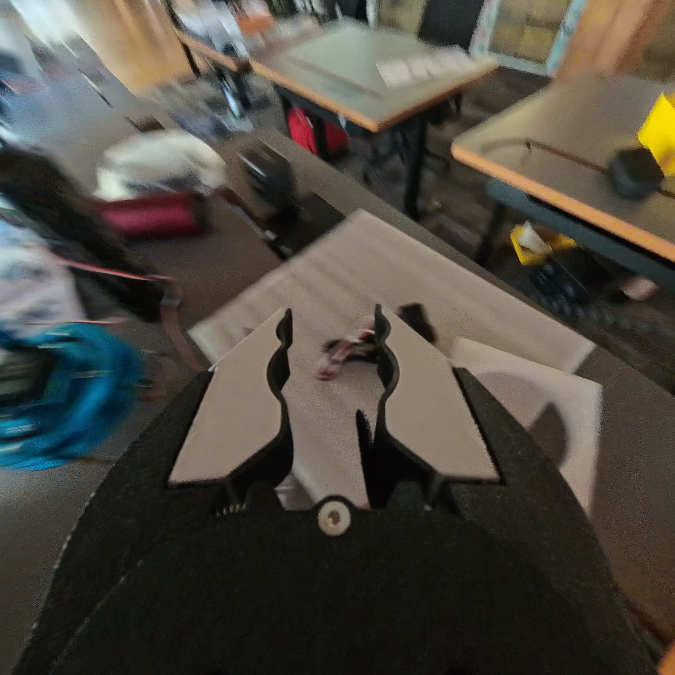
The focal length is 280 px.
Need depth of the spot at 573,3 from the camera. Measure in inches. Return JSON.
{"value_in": 96.7}
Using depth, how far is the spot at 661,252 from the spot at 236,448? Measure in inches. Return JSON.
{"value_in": 39.4}
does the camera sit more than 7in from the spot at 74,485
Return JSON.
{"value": true}
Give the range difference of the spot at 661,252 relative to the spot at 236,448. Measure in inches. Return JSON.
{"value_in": 23.2}
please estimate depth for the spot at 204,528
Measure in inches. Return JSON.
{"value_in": 2.0}
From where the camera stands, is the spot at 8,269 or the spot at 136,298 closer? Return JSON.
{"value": "spot at 136,298"}
